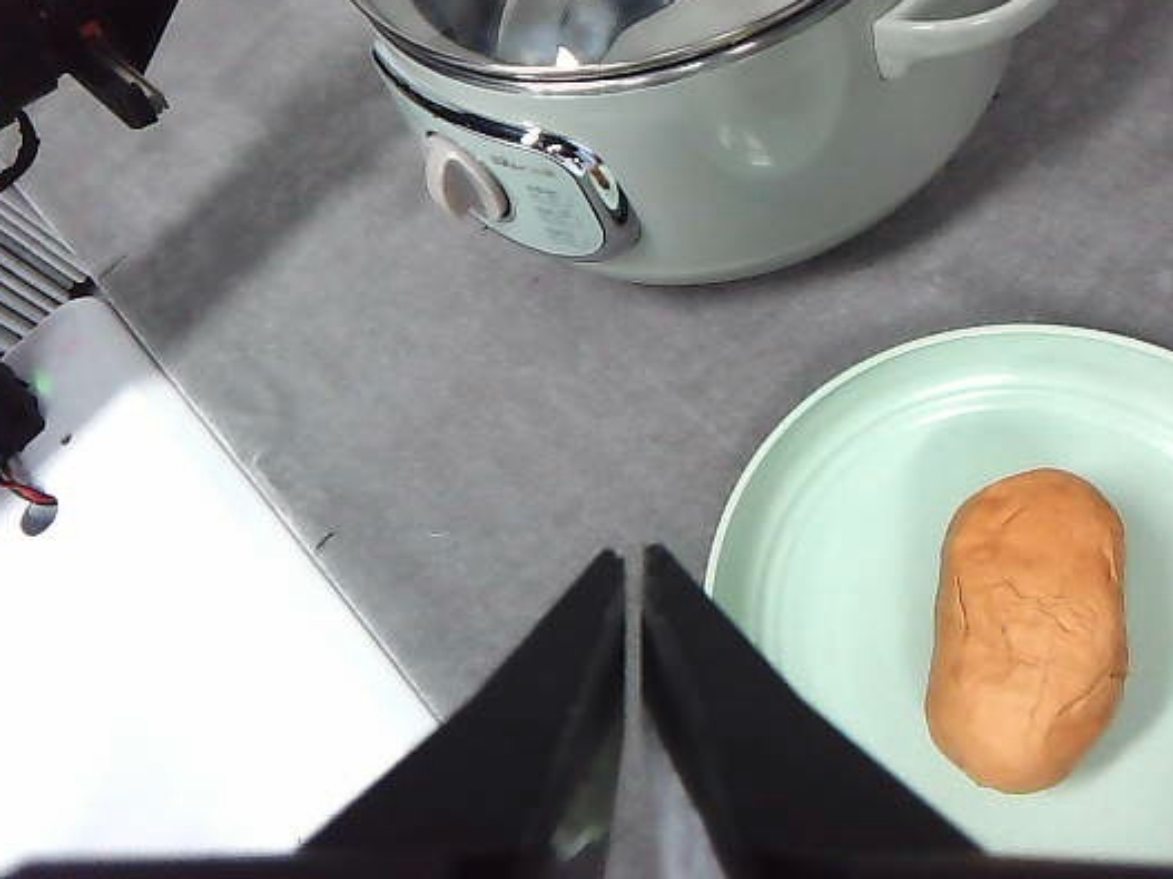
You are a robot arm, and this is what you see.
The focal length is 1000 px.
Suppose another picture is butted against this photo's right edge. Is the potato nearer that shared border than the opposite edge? Yes.
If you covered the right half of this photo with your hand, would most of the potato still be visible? No.
